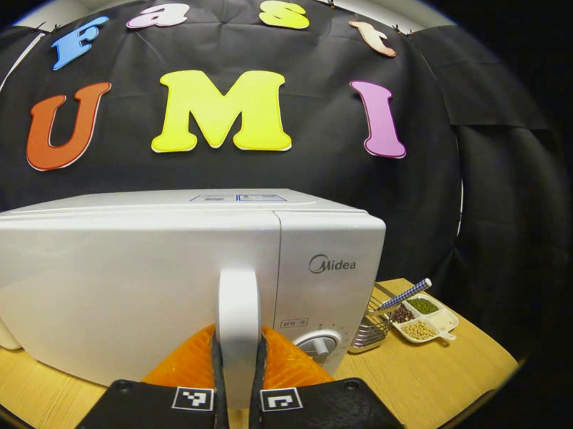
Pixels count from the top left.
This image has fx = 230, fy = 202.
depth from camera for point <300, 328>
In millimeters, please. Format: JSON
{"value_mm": 130}

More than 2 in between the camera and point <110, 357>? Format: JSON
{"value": true}

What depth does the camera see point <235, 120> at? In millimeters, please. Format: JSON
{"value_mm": 516}

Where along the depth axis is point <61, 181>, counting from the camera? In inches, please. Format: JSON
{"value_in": 13.9}

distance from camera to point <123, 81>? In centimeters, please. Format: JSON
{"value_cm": 39.5}

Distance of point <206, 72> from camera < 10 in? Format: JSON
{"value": false}

